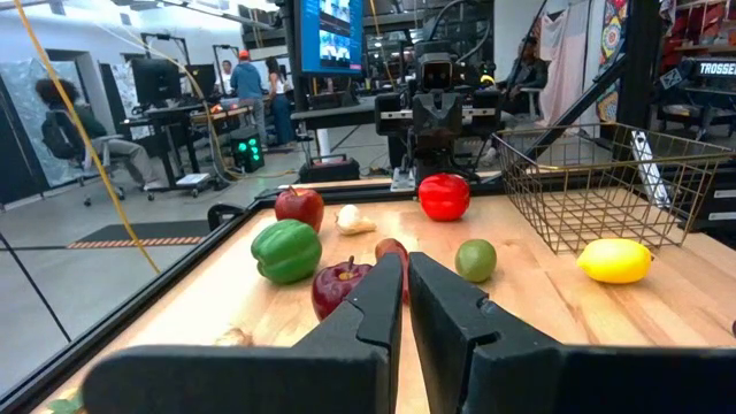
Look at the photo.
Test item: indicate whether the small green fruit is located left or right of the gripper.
right
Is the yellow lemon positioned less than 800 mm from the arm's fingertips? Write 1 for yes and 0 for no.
1
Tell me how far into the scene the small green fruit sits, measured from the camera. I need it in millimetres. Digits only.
439
